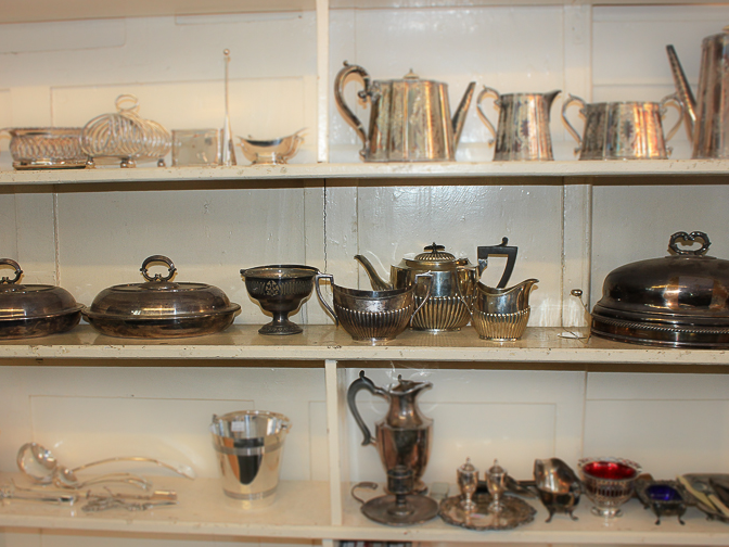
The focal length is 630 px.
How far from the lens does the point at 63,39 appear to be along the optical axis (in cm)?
171

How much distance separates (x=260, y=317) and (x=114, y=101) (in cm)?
71

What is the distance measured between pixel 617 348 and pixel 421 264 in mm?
470

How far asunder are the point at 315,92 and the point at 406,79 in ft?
1.13

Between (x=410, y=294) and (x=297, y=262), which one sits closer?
(x=410, y=294)

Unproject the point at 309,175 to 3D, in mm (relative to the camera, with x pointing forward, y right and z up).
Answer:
(1352, -118, 211)

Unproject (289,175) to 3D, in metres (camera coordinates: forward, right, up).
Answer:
(1.36, -0.16, 0.21)

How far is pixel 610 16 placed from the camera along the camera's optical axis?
1.60m

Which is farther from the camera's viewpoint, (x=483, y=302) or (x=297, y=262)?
(x=297, y=262)

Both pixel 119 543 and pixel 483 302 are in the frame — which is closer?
pixel 483 302

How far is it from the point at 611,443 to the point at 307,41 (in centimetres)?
134

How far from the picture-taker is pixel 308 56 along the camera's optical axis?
1644 mm

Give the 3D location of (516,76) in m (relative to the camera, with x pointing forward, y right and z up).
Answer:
(1.61, 0.39, 0.50)

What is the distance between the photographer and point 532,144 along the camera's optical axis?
1395mm

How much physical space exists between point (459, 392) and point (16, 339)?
43.9 inches

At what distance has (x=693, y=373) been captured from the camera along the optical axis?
1666mm

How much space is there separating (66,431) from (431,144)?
131 centimetres

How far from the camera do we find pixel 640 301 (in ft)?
4.58

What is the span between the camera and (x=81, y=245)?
5.69 feet

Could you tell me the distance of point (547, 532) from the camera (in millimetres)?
1431

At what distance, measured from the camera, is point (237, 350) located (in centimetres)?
140
